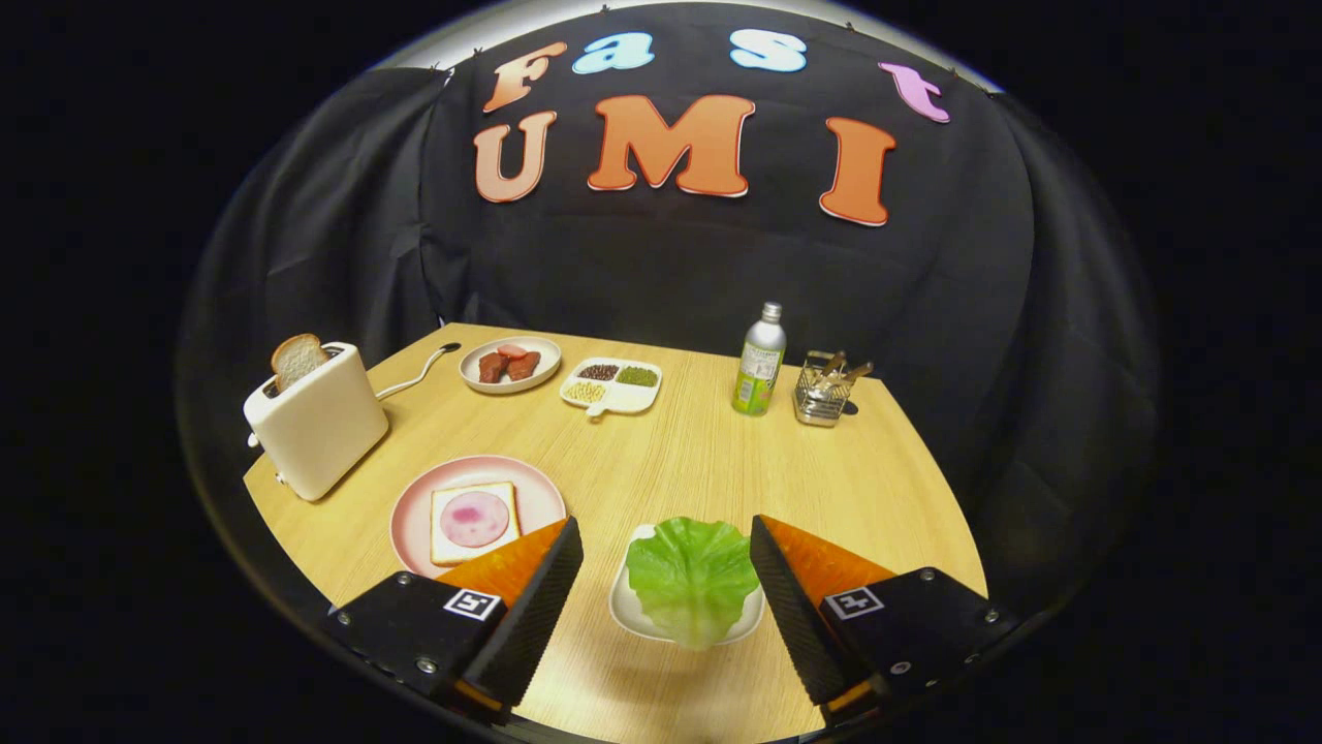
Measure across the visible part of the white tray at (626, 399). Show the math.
Actual span: about 16.8 cm
Edge pixels: (561, 387), (659, 387)
Span in pixels = 659 - 561 = 98 px
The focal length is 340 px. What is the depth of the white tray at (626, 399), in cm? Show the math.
Depth = focal length * actual span / span in pixels = 340 * 16.8 / 98 = 58.3 cm
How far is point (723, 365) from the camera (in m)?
0.686
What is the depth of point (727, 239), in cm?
65.7
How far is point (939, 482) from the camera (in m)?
0.373
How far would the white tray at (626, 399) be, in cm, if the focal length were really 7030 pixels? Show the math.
Depth = focal length * actual span / span in pixels = 7030 * 16.8 / 98 = 1205.1 cm
